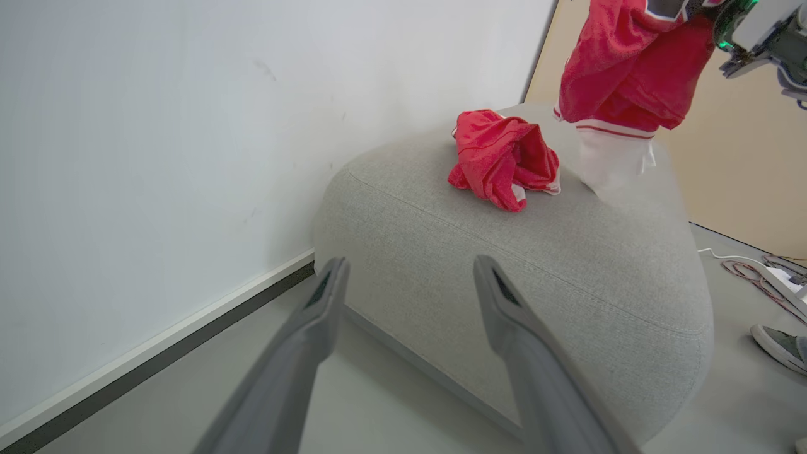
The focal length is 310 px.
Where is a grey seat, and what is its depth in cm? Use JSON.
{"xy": [595, 254], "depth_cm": 35.6}
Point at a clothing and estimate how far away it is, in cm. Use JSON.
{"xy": [505, 166], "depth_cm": 38.1}
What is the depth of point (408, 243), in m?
0.412
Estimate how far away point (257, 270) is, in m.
0.584
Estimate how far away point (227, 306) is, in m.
0.546
